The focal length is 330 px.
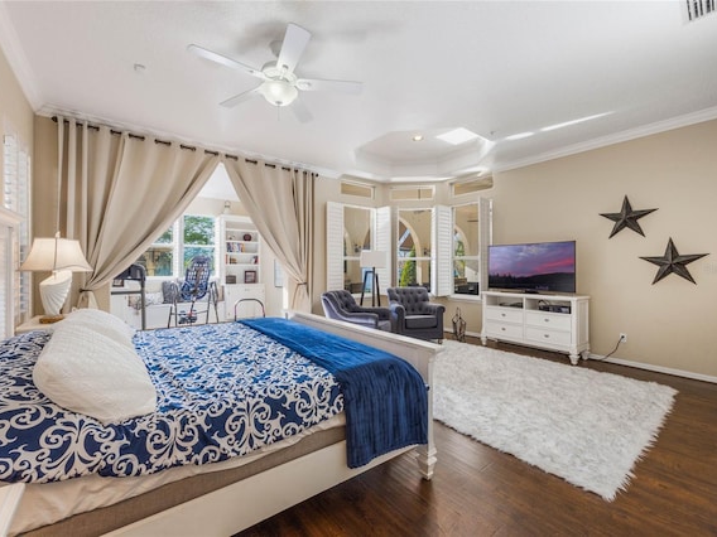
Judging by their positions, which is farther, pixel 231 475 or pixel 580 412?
pixel 580 412

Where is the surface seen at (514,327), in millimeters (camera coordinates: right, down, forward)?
(2131, 805, 4604)

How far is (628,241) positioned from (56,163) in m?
6.34

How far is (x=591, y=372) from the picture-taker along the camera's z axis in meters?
3.69

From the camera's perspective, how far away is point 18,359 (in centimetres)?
137

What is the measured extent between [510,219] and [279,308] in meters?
4.86

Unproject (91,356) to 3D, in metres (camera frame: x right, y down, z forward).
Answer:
(-1.06, 0.35, 1.26)

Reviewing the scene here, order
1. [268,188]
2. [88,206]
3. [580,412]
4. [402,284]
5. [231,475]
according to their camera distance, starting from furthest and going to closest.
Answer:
1. [402,284]
2. [268,188]
3. [88,206]
4. [580,412]
5. [231,475]

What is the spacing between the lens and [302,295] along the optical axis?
196 inches

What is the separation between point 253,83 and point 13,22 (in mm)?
1508

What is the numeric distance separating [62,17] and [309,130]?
2174 millimetres

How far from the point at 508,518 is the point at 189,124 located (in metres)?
4.21

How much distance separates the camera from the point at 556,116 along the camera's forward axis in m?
3.56

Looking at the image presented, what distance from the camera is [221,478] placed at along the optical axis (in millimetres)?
1351

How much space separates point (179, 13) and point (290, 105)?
0.97m

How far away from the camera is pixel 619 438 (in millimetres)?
2348

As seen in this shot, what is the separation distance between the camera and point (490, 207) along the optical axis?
5.33m

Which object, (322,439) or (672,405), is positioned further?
(672,405)

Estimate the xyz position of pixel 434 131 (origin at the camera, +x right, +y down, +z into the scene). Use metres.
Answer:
(0.99, -1.81, 4.36)

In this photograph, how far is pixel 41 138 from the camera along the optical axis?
121 inches

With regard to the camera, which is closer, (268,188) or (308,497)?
(308,497)

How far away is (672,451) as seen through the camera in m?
2.22

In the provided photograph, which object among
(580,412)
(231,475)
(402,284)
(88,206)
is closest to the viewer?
(231,475)
